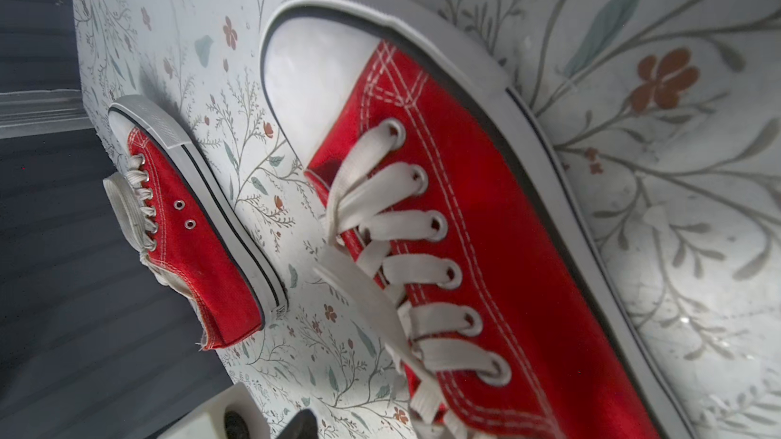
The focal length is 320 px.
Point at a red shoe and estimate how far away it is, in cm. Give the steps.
Position in the image: (185, 232)
Edge pixels: (109, 110), (250, 334)
Size in pixels = √((250 - 109)² + (334 - 110)²) = 265 px
Actual size ≈ 23.9 cm
Distance = focal length · actual size / size in pixels = 320 · 23.9 / 265 = 28.9 cm
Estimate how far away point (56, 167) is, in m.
0.536
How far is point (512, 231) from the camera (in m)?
0.101
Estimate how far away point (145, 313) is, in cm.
56.8
